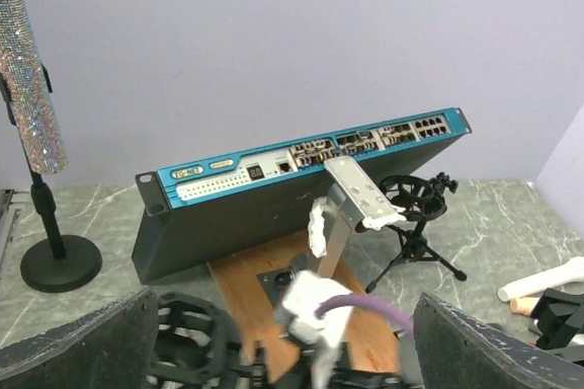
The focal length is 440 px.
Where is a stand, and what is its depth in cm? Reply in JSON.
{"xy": [62, 262], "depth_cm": 65.2}
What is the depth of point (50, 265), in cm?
64.5
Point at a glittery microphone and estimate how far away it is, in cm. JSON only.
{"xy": [44, 121], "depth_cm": 46.0}
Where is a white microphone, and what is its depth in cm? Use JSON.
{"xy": [577, 270], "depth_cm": 81.2}
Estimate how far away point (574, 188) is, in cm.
101.2
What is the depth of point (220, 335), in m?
0.342
